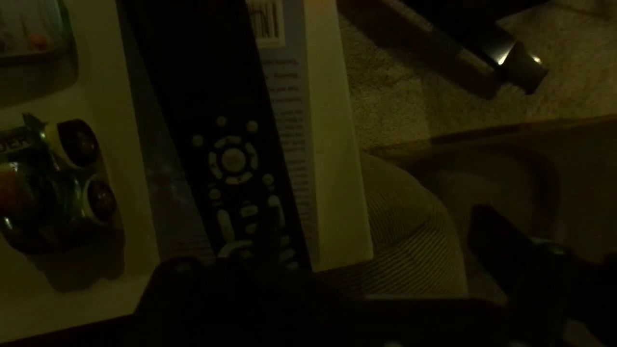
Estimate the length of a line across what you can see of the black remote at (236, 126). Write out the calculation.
True size ≈ 5.6 cm
Edges: (176, 149), (273, 113)
Size in pixels = √((273 − 176)² + (149 − 113)²) = 103 px
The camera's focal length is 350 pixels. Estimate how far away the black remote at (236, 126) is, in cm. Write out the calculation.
Distance from the camera = focal length × true size ÷ size in pixels = 350 × 5.6 ÷ 103 = 19.0 cm
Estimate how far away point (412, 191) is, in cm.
51.3
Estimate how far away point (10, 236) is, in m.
0.213
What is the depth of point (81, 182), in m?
0.214
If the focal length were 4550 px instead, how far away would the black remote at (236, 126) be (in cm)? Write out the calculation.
Distance from the camera = focal length × true size ÷ size in pixels = 4550 × 5.6 ÷ 103 = 247.4 cm
